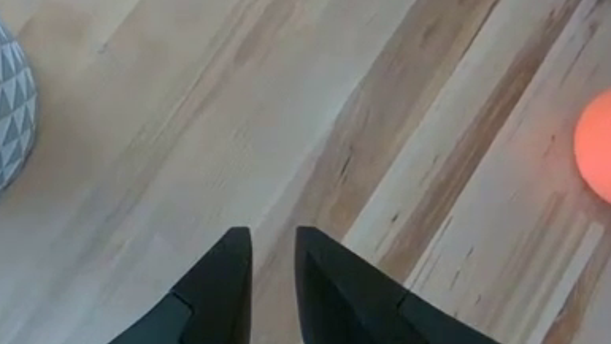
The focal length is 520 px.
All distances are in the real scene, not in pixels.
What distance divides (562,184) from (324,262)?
29.7cm

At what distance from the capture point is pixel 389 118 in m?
0.321

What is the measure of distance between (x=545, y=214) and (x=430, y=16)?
5.55 inches

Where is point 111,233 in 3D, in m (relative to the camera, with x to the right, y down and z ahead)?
(-0.108, 0.035, 0.276)

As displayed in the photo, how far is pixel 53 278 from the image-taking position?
266 mm

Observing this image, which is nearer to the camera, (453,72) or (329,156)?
(329,156)

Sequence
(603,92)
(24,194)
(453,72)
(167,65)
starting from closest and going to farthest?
(24,194) < (167,65) < (453,72) < (603,92)

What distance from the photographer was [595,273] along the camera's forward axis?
34.1 centimetres

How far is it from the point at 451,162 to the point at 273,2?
0.477 ft

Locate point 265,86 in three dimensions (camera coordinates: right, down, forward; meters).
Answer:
(-0.024, -0.051, 0.306)

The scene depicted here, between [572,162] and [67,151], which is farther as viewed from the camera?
[572,162]

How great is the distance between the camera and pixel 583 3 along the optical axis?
0.361m

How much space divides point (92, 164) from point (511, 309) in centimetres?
26.0

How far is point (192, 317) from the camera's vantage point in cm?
6.5

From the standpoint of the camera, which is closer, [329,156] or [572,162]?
[329,156]

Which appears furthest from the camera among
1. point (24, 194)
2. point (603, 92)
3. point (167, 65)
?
point (603, 92)

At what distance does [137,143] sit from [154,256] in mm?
65

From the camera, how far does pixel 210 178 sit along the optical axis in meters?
0.292

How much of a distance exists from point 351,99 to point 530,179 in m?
0.122

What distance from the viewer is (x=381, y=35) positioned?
32.6 cm

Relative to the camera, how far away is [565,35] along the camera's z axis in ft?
1.165

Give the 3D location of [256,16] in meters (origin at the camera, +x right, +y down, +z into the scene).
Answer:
(-0.030, -0.094, 0.309)

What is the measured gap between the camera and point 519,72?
34.5 centimetres
